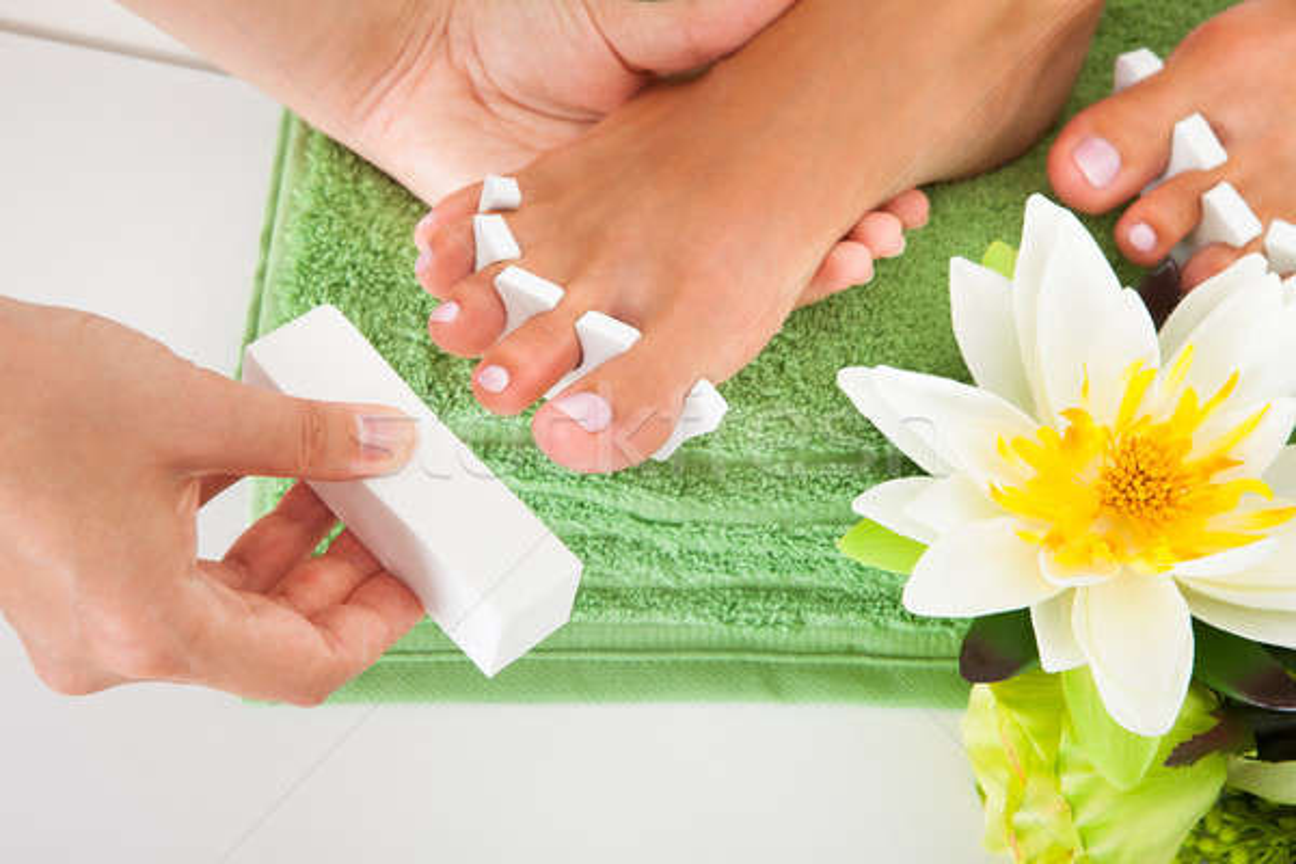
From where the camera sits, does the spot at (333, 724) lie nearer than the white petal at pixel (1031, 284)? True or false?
false

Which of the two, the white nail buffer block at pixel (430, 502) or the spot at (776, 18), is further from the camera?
the spot at (776, 18)

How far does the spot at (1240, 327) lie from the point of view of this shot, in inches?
14.2 inches

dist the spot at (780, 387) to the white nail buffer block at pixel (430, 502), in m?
0.094 meters

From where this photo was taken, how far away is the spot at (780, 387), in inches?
17.3 inches

